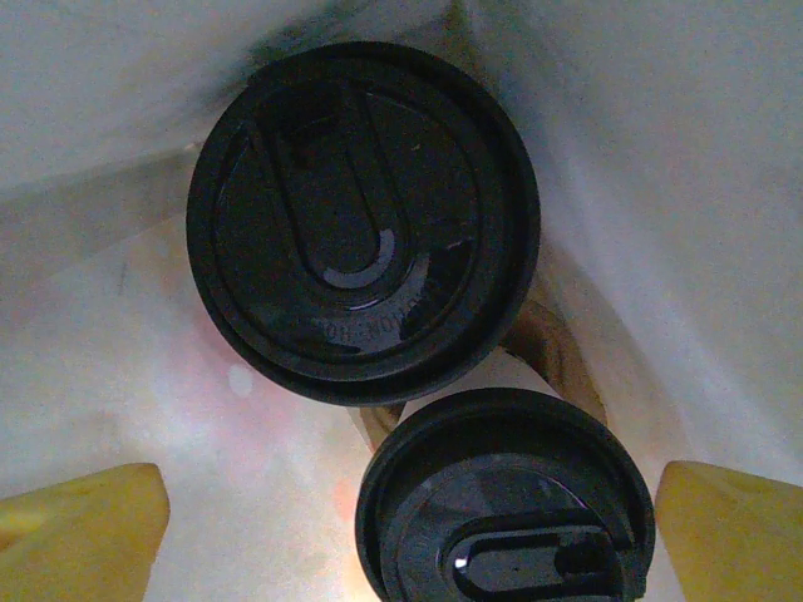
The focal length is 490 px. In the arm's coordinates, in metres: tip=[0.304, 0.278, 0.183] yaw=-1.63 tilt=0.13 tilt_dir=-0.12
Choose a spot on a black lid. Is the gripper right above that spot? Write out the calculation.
Black lid: at (364, 206)
Going straight down, the gripper lands at: (408, 406)
Error right in the picture ≈ -0.010 m
Error up in the picture ≈ 0.048 m
Picture right, in the arm's axes = (cos(yaw), sin(yaw)) = (cos(-1.63), sin(-1.63)) = (-0.059, -0.998)
Picture up, in the arm's axes = (-sin(yaw), cos(yaw)) = (0.998, -0.059)
Move = error right × picture right + error up × picture up = -0.010 × (-0.059, -0.998) + 0.048 × (0.998, -0.059) = (0.048, 0.007) m
Target = tip + move = (0.304, 0.278) + (0.048, 0.007) = (0.352, 0.285) m
Distance to move = √(0.048² + 0.007²) = 0.049 m
Lined up (within 0.02 m)? 0.049 ≥ 0.02, so no
